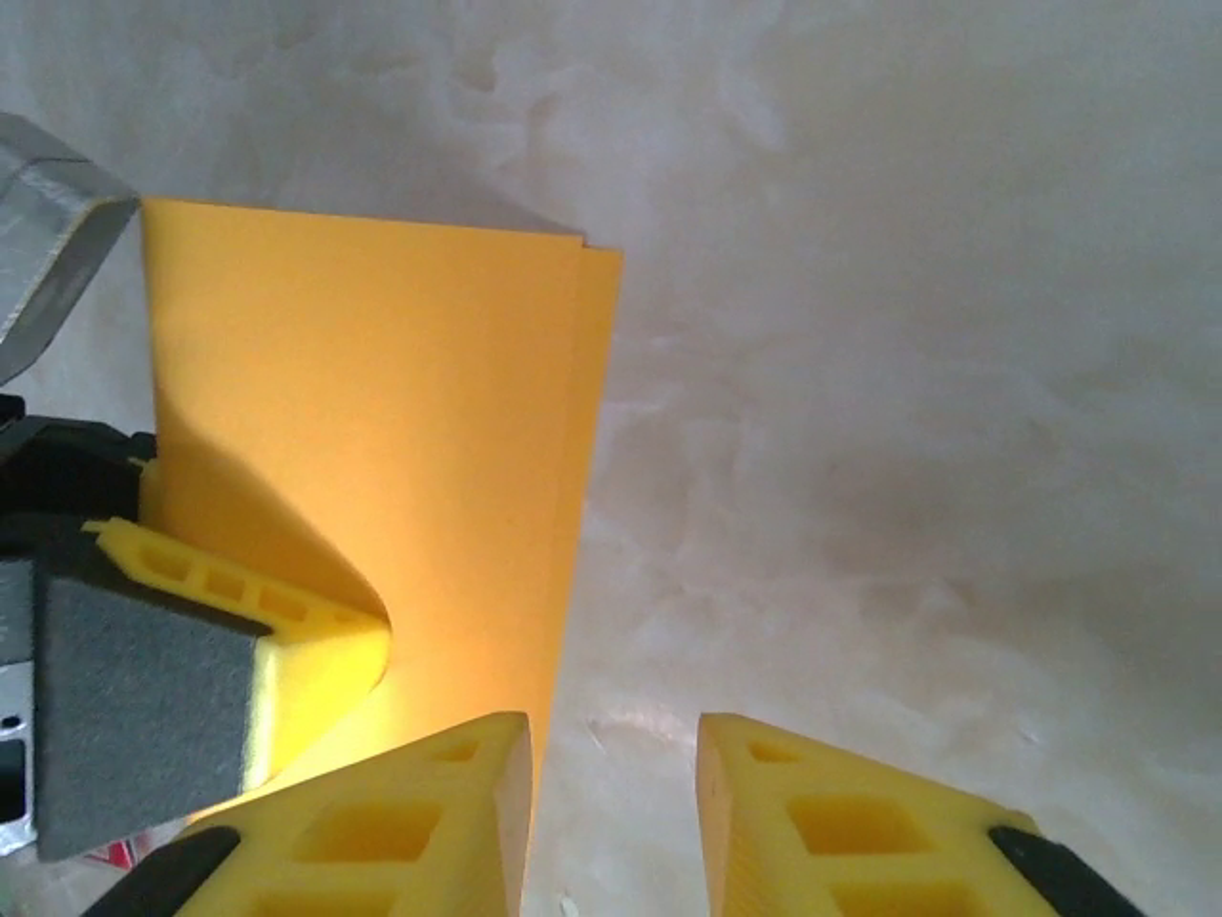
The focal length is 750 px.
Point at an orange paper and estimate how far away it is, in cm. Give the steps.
Pixel: (379, 386)
Opposite edges: (160, 486), (578, 524)
Apparent span = sqrt((578 - 160)^2 + (524 - 486)^2) = 420 px
True span: about 8.7 cm
Distance = focal length * true span / apparent span = 750 * 8.7 / 420 = 15.5 cm
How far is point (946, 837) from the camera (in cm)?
6.2
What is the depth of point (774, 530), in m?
0.132
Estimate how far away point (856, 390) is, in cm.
12.2
